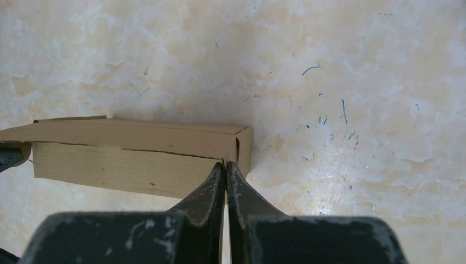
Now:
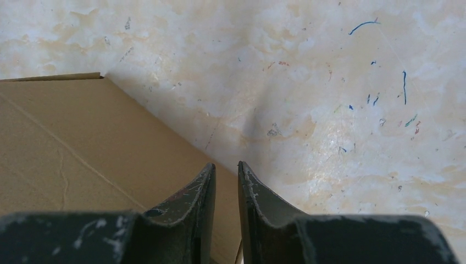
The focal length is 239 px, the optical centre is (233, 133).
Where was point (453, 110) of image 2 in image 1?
[380, 126]
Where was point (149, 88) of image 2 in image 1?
[160, 117]
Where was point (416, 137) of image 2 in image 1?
[357, 147]
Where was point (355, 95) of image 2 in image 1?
[310, 117]
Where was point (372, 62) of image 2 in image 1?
[319, 94]
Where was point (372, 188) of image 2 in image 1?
[330, 188]
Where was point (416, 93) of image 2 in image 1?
[353, 115]
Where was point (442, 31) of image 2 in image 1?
[363, 72]
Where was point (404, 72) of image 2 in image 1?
[342, 100]
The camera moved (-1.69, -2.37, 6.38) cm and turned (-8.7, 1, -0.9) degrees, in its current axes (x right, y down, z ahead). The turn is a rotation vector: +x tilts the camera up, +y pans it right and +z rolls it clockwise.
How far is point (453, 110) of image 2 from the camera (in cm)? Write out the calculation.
Same point in image 1: (380, 126)
Lens distortion: small
With the camera's turn undone = (380, 126) rotated by (8.7, -1, 0.9) degrees = (377, 92)
Parallax in x = 377 - 453 = -76 px
Pixels from centre = 377 - 233 = 144 px
Depth = (focal length · move right - pixels from centre · move ahead) / parallax = (239 · (-1.69) - 144 · 6.38) / (-76) = (-403.91 - 918.72) / (-76) = -1322.63 / (-76) = 17.4 cm
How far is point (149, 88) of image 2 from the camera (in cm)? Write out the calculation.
Same point in image 1: (160, 117)
Lens distortion: small
With the camera's turn undone = (160, 117) rotated by (8.7, -1, 0.9) degrees = (154, 78)
Parallax in y = 78 - 88 = -10 px
Pixels from centre = 78 - 133 = -55 px
Depth = (focal length · move down - pixels from centre · move ahead) / parallax = (239 · (-2.37) - (-55) · 6.38) / (-10) = (-566.43 - (-350.9)) / (-10) = -215.53 / (-10) = 21.6 cm
